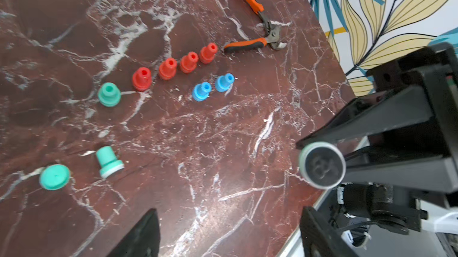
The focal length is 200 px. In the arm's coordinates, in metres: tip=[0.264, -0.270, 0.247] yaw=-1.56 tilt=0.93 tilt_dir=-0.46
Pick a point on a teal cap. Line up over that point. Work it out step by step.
Teal cap: pixel (55, 176)
Where the gripper would land: (145, 188)
Error right in the picture ≈ -0.103 m
Error up in the picture ≈ 0.015 m
Picture right, in the arm's axes = (cos(yaw), sin(yaw)) = (cos(-1.56), sin(-1.56)) = (0.011, -1.000)
Picture up, in the arm's axes = (-sin(yaw), cos(yaw)) = (1.000, 0.011)
Move = error right × picture right + error up × picture up = -0.103 × (0.011, -1.000) + 0.015 × (1.000, 0.011) = (0.014, 0.103) m
Goal = tip + move = (0.264, -0.270) + (0.014, 0.103) = (0.278, -0.167) m
Length of the move = √(0.014² + 0.103²) = 0.104 m
Lined up before moving (within 0.02 m)? 0.104 ≥ 0.02, so no
